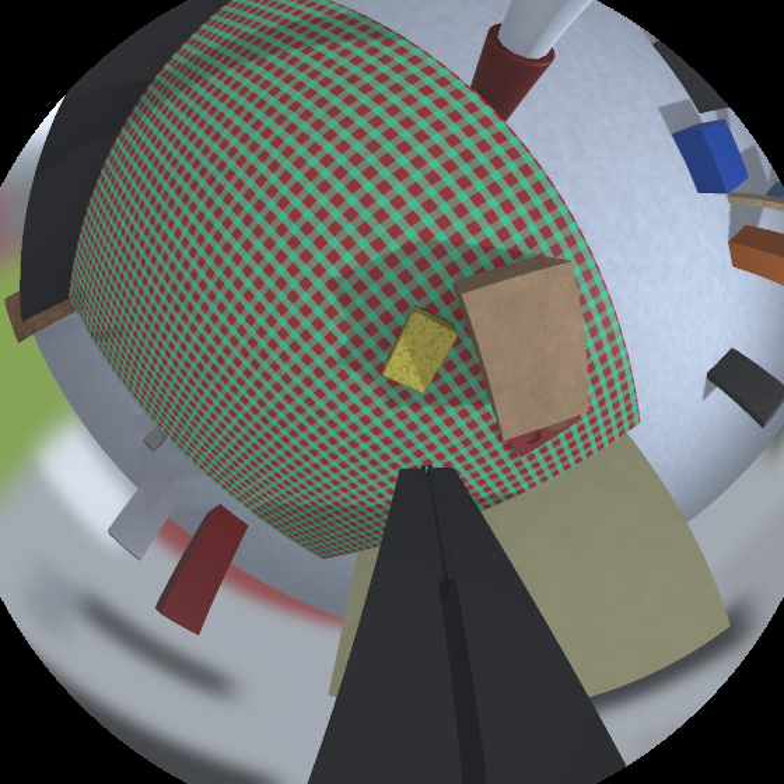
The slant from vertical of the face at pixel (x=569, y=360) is 90 deg.
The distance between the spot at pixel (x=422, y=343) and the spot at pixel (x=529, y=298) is 0.13 m.
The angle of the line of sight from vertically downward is 31 deg.
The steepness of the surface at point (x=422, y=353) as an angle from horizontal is 0 deg.
